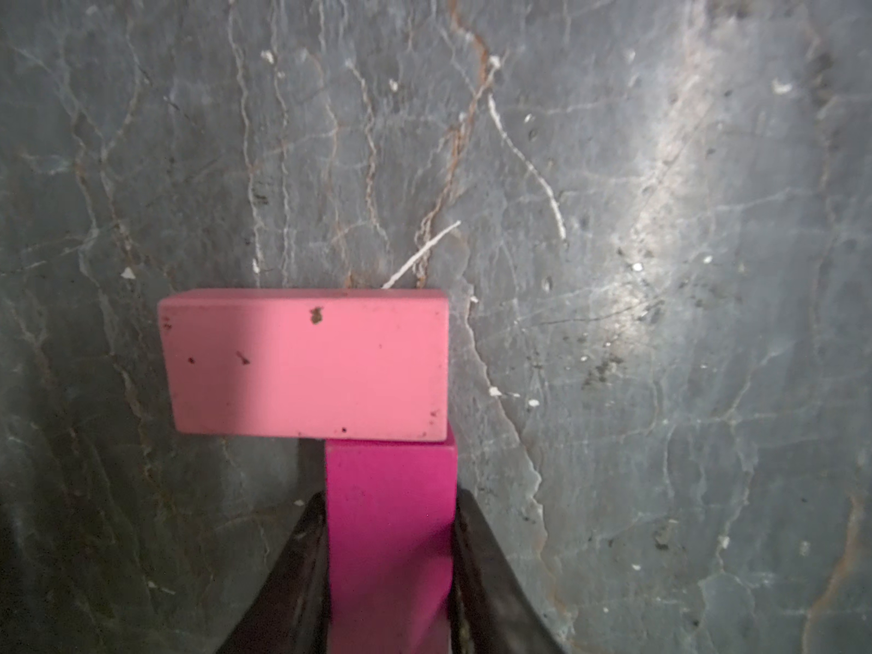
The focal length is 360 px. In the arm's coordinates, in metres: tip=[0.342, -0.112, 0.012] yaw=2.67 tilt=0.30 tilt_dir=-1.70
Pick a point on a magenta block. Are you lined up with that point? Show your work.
Magenta block: pixel (390, 565)
Spot straight below the gripper: (392, 520)
Error right in the image ~ 0.001 m
Error up in the image ~ 0.006 m, ignoring height (the point only appears below the landing spot because of the viewpoint)
Image right, in the arm's axes = (cos(yaw), sin(yaw)) = (cos(2.67), sin(2.67)) = (-0.891, 0.454)
Image up, in the arm's axes = (-sin(yaw), cos(yaw)) = (-0.454, -0.891)
Move = error right * image right + error up * image up = 0.001 * (-0.891, 0.454) + 0.006 * (-0.454, -0.891) = (-0.004, -0.005) m
Goal = tip + move = (0.342, -0.112) + (-0.004, -0.005) = (0.338, -0.117) m
Length of the move = sqrt((-0.004)**2 + (-0.005)**2) = 0.006 m
Lined up (within 0.02 m)? 0.006 < 0.02, so yes
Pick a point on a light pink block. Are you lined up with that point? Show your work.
Light pink block: pixel (306, 365)
Spot straight below the gripper: (392, 520)
Error right in the image ~ -0.015 m
Error up in the image ~ 0.045 m
Image right, in the arm's axes = (cos(yaw), sin(yaw)) = (cos(2.67), sin(2.67)) = (-0.891, 0.454)
Image up, in the arm's axes = (-sin(yaw), cos(yaw)) = (-0.454, -0.891)
Move = error right * image right + error up * image up = -0.015 * (-0.891, 0.454) + 0.045 * (-0.454, -0.891) = (-0.007, -0.047) m
Goal = tip + move = (0.342, -0.112) + (-0.007, -0.047) = (0.335, -0.159) m
Length of the move = sqrt((-0.007)**2 + (-0.047)**2) = 0.048 m
Lined up (within 0.02 m)? 0.048 >= 0.02, so no
